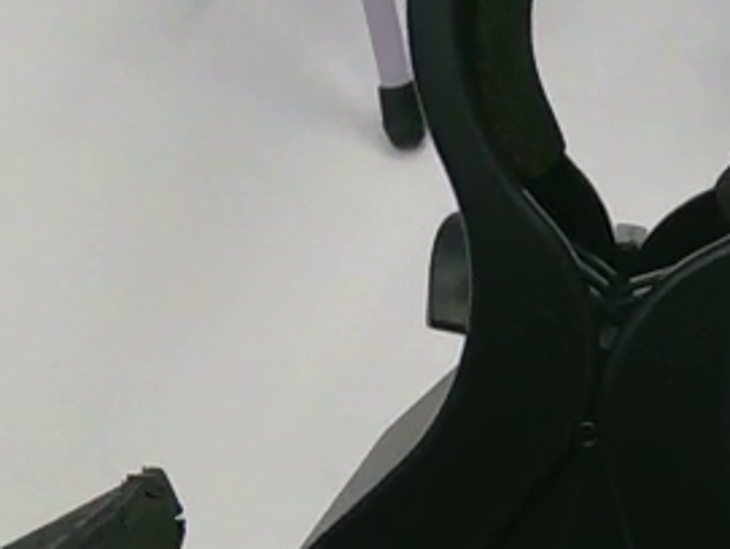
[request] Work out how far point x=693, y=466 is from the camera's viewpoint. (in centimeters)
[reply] 10.9 centimeters
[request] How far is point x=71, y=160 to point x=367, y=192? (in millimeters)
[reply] 133 millimeters
